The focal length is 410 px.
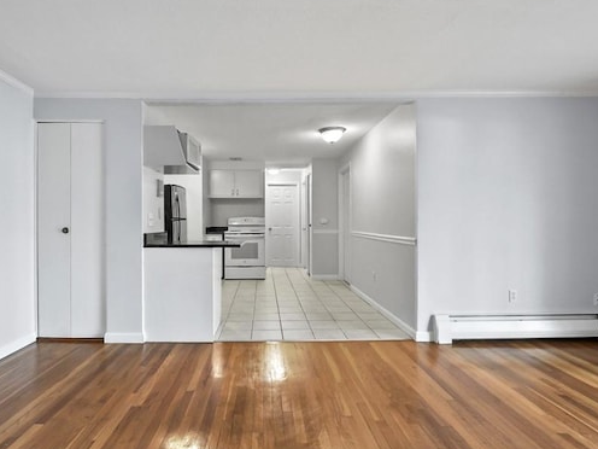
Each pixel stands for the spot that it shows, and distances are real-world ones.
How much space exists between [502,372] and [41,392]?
3161 mm

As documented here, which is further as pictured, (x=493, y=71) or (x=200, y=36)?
(x=493, y=71)

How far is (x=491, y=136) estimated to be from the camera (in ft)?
13.0

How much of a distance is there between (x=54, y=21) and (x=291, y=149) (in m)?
4.70

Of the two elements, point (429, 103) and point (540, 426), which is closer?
point (540, 426)

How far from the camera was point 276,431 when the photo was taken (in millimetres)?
2136

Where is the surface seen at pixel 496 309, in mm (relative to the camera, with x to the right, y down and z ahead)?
(1794, 778, 3973)

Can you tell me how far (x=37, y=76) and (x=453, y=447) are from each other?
149 inches

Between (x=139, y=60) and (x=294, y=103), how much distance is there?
1.43 m

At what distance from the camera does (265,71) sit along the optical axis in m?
3.21

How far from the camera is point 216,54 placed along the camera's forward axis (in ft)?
9.36

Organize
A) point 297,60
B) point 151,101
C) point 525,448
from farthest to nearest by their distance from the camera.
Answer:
point 151,101, point 297,60, point 525,448

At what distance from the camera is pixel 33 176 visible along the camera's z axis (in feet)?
11.7

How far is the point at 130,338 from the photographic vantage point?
3.64m

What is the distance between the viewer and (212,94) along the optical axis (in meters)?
3.67

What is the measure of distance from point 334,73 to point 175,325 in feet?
8.46

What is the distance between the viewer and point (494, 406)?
8.34ft

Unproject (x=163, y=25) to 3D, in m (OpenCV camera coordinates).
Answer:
(-0.81, -1.18, 2.40)

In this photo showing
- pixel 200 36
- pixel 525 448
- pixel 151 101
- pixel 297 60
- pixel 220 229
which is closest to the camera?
pixel 525 448

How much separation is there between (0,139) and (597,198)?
17.2 ft

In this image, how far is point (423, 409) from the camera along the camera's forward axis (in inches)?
96.8

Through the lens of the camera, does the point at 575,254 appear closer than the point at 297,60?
No

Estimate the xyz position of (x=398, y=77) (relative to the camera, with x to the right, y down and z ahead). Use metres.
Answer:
(0.81, -1.20, 3.47)
